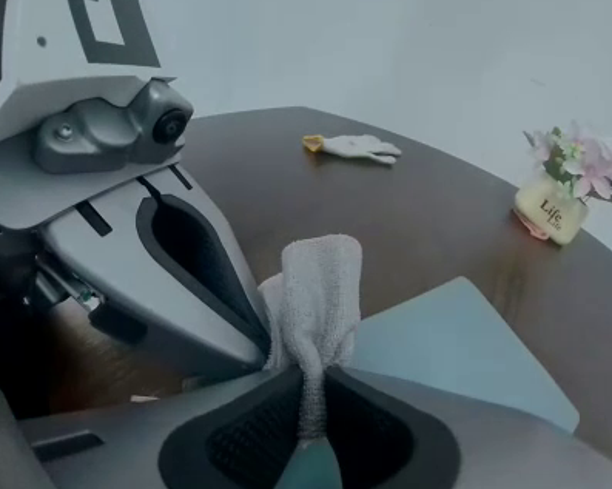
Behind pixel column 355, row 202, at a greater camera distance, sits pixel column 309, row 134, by twenty-five centimetres.
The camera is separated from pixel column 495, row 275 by twenty-one centimetres.
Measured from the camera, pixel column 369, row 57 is sixty-two centimetres away.
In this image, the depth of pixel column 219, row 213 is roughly fourteen centimetres.
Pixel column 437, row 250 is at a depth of twenty-three centimetres.
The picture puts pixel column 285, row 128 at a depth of fifty-seven centimetres.
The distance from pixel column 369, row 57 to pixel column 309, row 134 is thirty-eight centimetres.
